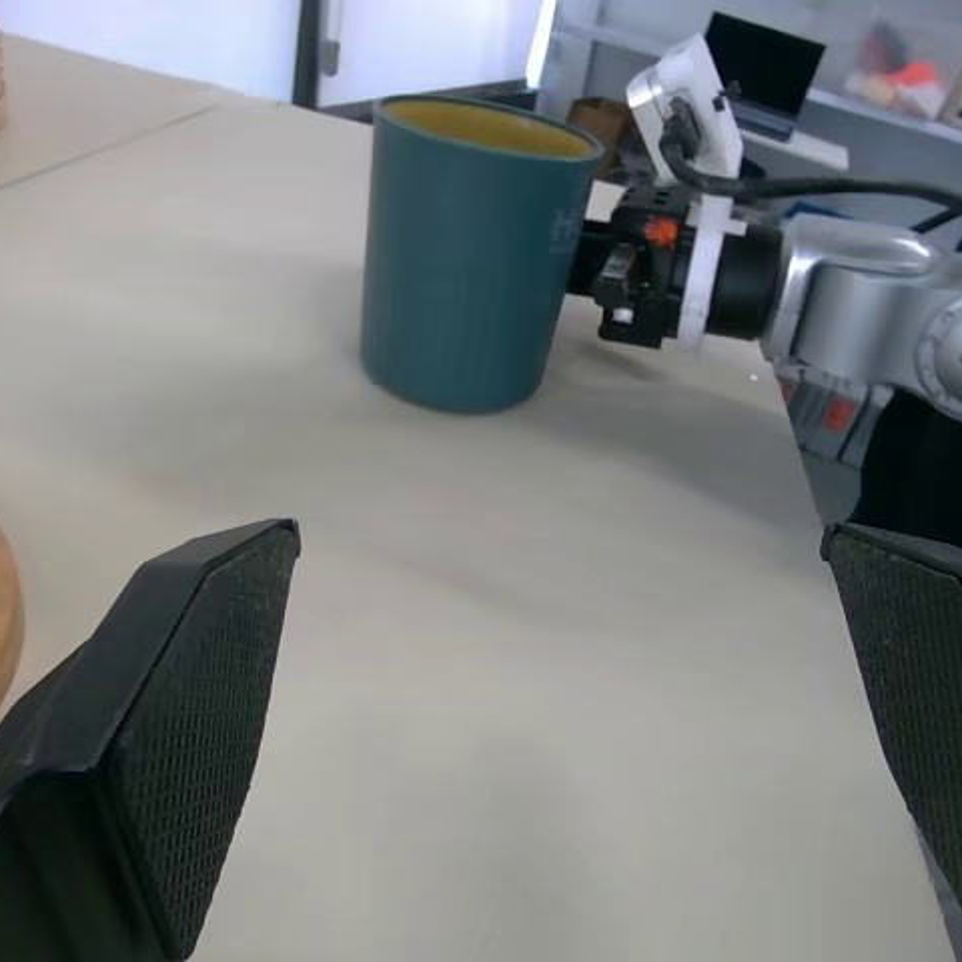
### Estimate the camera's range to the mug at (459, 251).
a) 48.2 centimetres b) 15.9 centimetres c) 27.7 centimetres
c)

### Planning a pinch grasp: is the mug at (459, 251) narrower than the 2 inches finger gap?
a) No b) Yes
a)

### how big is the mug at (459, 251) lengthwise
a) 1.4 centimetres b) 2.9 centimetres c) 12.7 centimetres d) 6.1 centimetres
c)

